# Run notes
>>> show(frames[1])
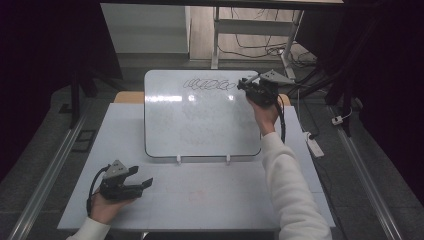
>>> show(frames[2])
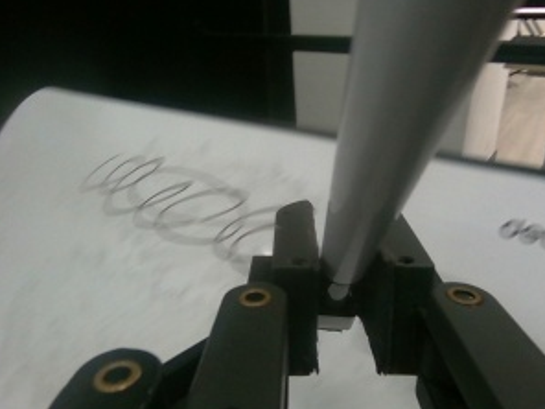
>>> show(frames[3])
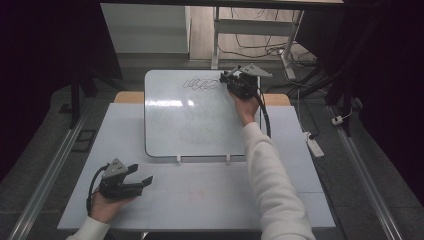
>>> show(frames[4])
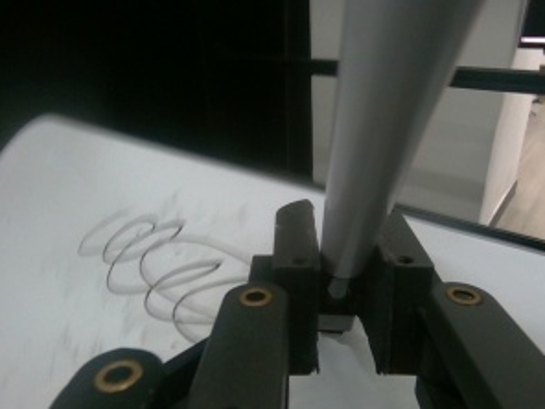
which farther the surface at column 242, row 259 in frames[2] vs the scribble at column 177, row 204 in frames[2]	The scribble at column 177, row 204 in frames[2].
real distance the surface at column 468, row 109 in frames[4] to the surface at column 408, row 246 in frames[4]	145.0 cm.
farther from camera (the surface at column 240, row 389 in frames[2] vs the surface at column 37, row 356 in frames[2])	The surface at column 37, row 356 in frames[2].
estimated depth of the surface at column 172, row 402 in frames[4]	6.2 cm.
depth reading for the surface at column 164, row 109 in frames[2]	23.7 cm.
